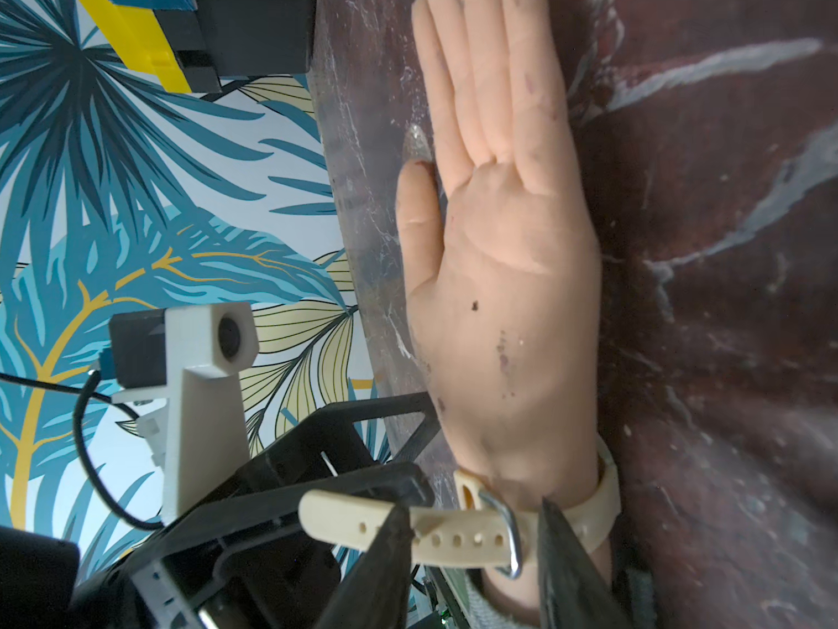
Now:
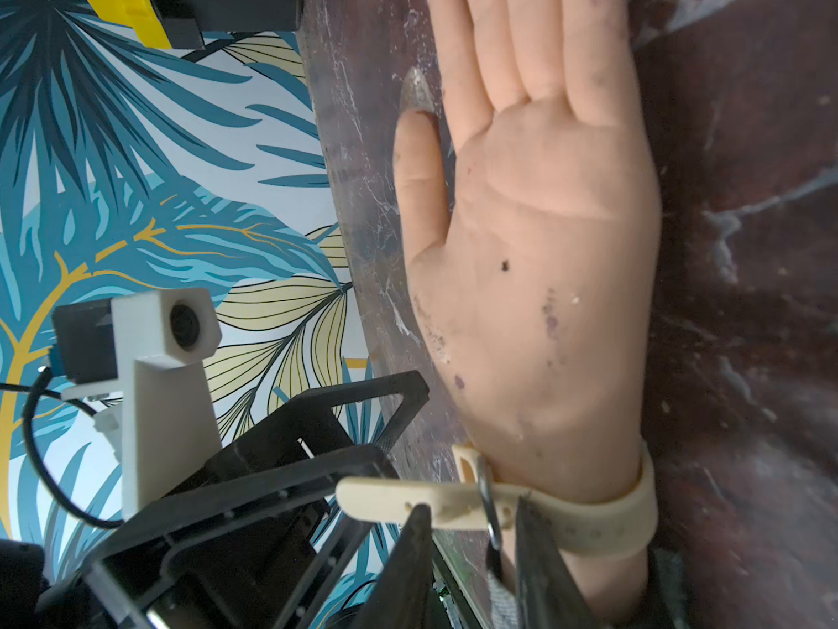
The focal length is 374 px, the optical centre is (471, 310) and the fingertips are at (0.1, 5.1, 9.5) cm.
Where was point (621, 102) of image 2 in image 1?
[555, 174]
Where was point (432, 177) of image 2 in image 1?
[428, 220]
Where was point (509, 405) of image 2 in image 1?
[476, 430]
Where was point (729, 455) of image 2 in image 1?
[680, 475]
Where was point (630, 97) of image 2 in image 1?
[566, 170]
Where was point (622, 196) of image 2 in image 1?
[556, 254]
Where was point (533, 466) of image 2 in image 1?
[504, 485]
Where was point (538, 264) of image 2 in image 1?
[496, 308]
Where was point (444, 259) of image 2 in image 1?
[434, 294]
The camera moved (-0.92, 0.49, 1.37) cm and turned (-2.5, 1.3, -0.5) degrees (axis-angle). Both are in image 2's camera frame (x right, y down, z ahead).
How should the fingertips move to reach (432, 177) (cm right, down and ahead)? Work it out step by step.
In image 1: (428, 220)
Lens distortion: small, but non-square pixels can throw off triangulation
Depth by eye ≈ 13.2 cm
Right of the camera ≈ -1.4 cm
Down from the camera ≈ -4.4 cm
From the fingertips = (right, down, depth) - fingertips = (-1.4, -4.4, 13.2) - (0.1, 5.1, 9.5) = (-1.5, -9.5, 3.7) cm
Between the fingers? no
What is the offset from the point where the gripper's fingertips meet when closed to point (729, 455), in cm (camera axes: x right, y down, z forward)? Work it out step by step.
In image 1: (680, 475)
Lens distortion: small
Without the rotation = (680, 475) rotated by (2.5, -1.3, 0.5) degrees = (664, 456)
Disparity in x = 664 - 729 = -65 px
Pixels from centre = 664 - 471 = 193 px
Depth = (focal length × move right - pixels from centre × move ahead) / disparity = (374 × (-0.92) - 193 × 1.37) / (-65) = (-344.08 - 264.41) / (-65) = -608.49 / (-65) = 9.4 cm
Right of the camera ≈ 6.5 cm
Down from the camera ≈ 3.4 cm
From the fingertips = (right, down, depth) - fingertips = (6.5, 3.4, 9.4) - (0.1, 5.1, 9.5) = (6.4, -1.7, -0.1) cm
Between the fingers? no
